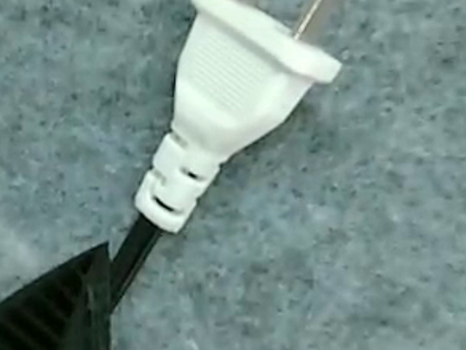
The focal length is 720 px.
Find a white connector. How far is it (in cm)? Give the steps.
Position in the image: (248, 66)
Endpoints: (192, 27), (283, 121)
Size in the image = √((283 − 192)² + (121 − 27)²) = 131 px
Real size ≈ 2.1 cm
Distance = focal length × real size / size in the image = 720 × 2.1 / 131 = 11.5 cm
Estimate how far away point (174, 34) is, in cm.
12.2
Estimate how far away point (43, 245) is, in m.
0.13
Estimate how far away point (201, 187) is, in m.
0.12
